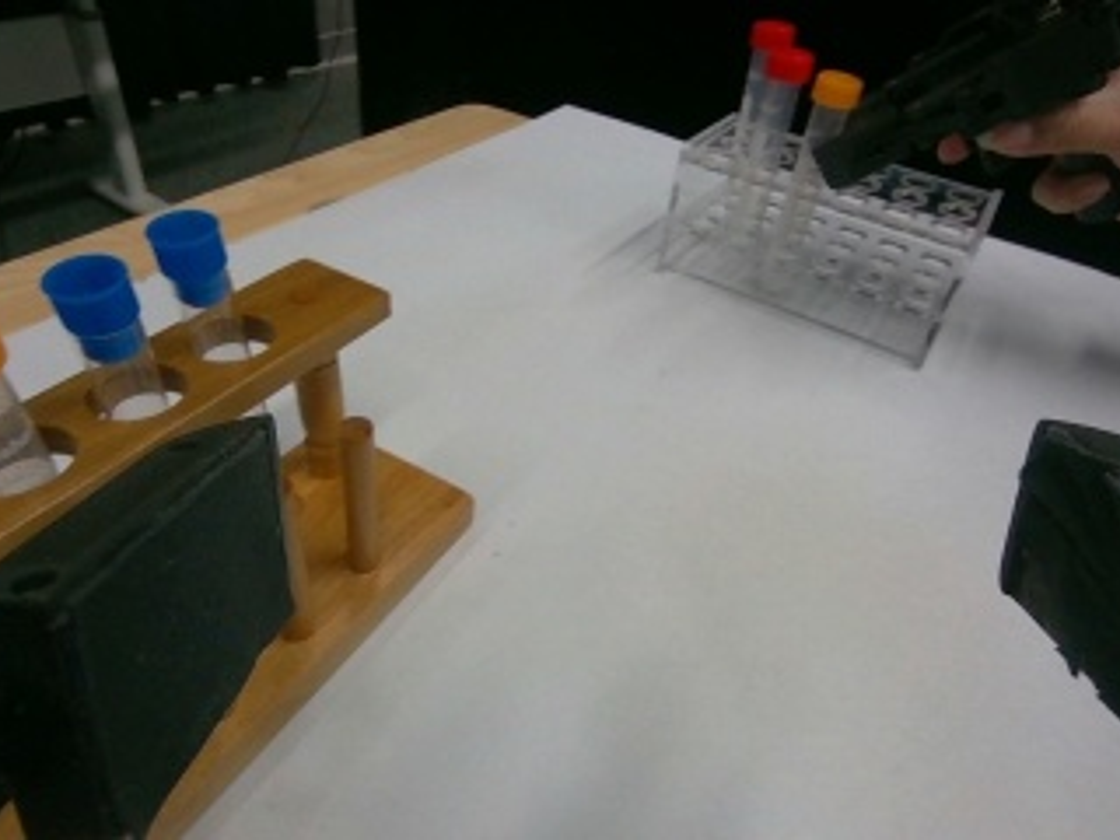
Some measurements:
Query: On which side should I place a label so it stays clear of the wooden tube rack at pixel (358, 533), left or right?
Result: right
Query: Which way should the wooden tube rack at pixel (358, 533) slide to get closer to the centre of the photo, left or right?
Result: right
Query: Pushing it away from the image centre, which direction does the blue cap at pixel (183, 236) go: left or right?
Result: left
